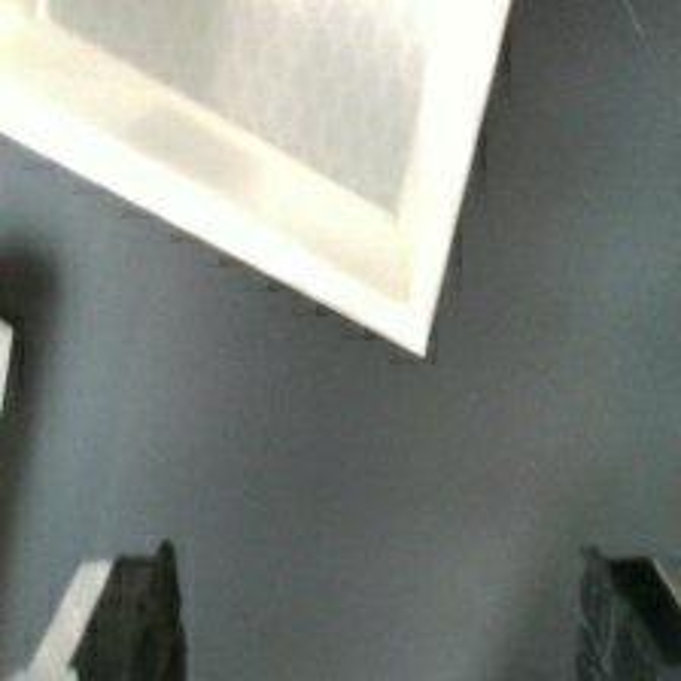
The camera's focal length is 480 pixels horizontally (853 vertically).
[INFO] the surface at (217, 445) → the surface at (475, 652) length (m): 0.098
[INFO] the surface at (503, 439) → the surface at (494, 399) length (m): 0.009
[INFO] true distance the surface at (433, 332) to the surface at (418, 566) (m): 0.048
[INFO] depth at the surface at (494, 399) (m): 0.148
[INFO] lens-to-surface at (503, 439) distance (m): 0.151
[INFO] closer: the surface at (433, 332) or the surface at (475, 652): surface at (433, 332)
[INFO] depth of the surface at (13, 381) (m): 0.149
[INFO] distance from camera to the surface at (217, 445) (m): 0.153
